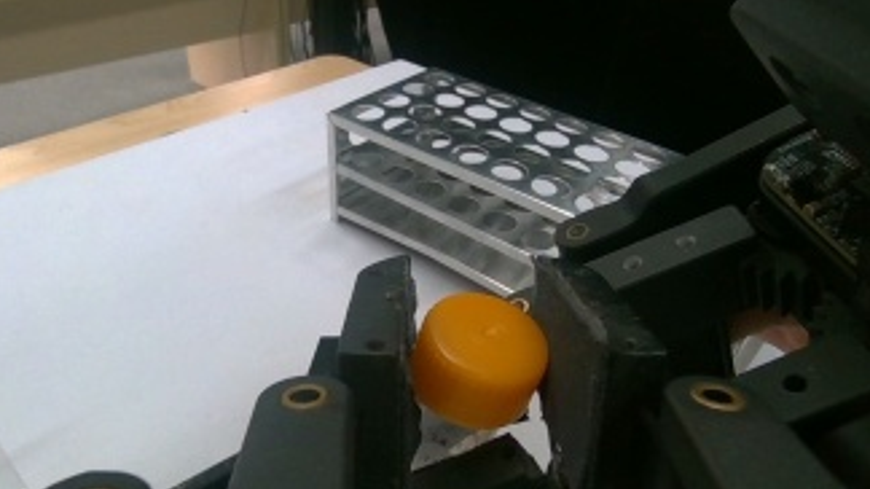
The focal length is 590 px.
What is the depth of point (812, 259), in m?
0.097
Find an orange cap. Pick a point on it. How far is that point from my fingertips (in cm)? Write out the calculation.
Where the fingertips would meet: pixel (465, 309), depth ≈ 11.2 cm
Orange cap: pixel (481, 372), depth ≈ 8.8 cm
Forward = object depth − fingertip depth = 8.8 − 11.2 = -2.4 cm
Right of the fingertips ≈ 0.1 cm
Down from the fingertips ≈ 0.9 cm
Total distance = √(forward² + right² + down²) = √((-2.4)² + 0.1² + 0.9²) = 2.6 cm
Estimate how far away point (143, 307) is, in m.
0.302
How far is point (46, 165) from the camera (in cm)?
43.6
